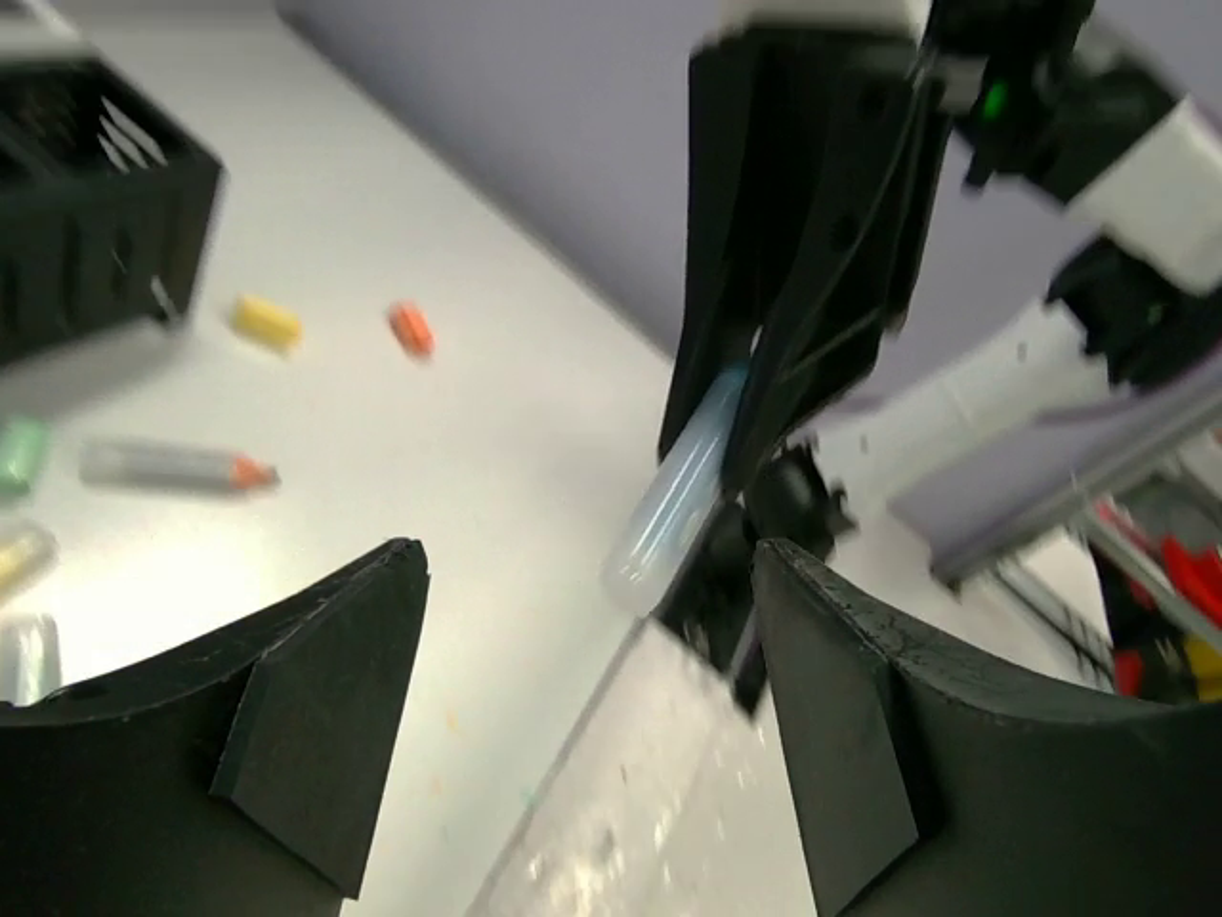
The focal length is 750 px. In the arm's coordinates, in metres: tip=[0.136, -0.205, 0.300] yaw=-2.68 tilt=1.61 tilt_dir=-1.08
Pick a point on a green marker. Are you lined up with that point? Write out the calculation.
Green marker: at (23, 438)
Spot straight below the gripper: (255, 879)
Offset right in the picture ~ -0.177 m
Offset up in the picture ~ 0.184 m
Picture right, in the arm's axes = (cos(yaw), sin(yaw)) = (cos(-2.68), sin(-2.68)) = (-0.895, -0.445)
Picture up, in the arm's axes = (-sin(yaw), cos(yaw)) = (0.445, -0.895)
Move = offset right * picture right + offset up * picture up = -0.177 * (-0.895, -0.445) + 0.184 * (0.445, -0.895) = (0.240, -0.086) m
Goal = tip + move = (0.136, -0.205) + (0.240, -0.086) = (0.376, -0.291) m
Length of the move = sqrt(0.240**2 + (-0.086)**2) = 0.255 m
Lined up (within 0.02 m)? 0.255 >= 0.02, so no
